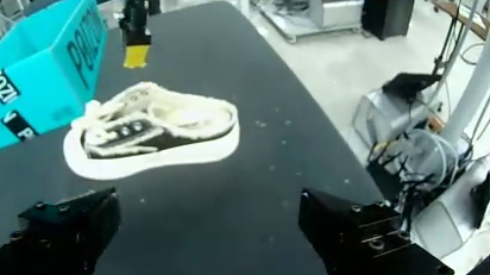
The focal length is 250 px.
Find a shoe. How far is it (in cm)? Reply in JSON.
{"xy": [149, 127], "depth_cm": 28.3}
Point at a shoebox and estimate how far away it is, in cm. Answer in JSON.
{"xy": [32, 83], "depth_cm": 35.7}
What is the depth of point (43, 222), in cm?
6.1
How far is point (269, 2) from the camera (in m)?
2.348
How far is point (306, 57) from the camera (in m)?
1.718
